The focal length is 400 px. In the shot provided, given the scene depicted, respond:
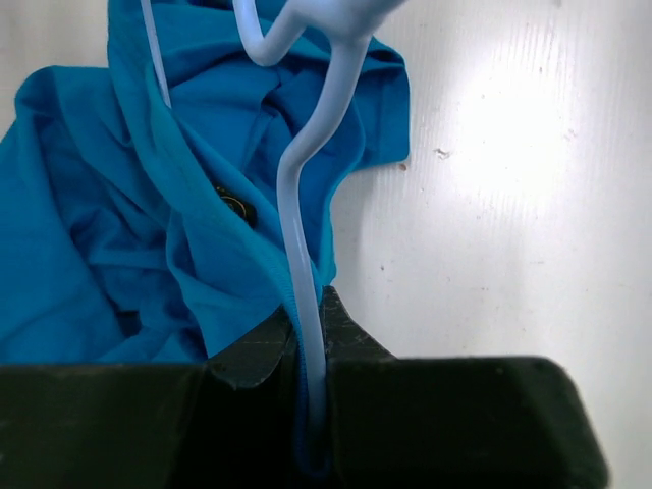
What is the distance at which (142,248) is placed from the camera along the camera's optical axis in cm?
25.5

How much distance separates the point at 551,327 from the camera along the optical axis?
281 mm

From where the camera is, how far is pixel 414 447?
0.096 ft

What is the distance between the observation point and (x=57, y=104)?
0.242 meters

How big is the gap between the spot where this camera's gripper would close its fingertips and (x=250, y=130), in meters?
0.117

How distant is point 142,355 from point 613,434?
335 mm

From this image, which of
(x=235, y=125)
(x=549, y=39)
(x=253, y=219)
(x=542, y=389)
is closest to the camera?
(x=542, y=389)

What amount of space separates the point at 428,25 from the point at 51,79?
9.47 inches

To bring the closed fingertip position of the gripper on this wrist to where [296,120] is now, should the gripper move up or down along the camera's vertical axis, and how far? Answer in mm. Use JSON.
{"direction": "up", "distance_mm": 93}

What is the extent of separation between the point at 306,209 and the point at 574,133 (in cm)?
19.0

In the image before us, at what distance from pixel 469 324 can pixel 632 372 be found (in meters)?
0.122

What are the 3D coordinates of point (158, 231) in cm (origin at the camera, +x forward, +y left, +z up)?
(24.8, 10.7, 1.2)

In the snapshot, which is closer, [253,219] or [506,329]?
[253,219]

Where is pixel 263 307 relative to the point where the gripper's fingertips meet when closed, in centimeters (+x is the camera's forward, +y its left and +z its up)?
(3.9, 2.5, -1.1)

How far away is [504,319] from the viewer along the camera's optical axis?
0.282 m

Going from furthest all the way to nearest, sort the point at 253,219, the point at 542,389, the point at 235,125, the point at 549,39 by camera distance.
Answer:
the point at 549,39
the point at 235,125
the point at 253,219
the point at 542,389

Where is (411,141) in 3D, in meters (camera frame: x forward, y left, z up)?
(0.271, -0.056, 0.074)

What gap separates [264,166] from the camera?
23.5 centimetres

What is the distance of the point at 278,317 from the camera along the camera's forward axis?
108 millimetres

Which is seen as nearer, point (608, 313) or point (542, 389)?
point (542, 389)

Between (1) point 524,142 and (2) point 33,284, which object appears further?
(1) point 524,142

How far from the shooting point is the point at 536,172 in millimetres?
271

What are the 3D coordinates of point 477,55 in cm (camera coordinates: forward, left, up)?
(26.4, -9.9, 13.0)

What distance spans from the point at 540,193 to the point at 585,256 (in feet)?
0.180

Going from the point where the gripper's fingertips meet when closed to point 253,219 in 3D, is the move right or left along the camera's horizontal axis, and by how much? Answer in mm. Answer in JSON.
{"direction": "left", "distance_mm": 30}

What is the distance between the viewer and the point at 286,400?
7.7 centimetres

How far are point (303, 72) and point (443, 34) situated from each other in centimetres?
10.2
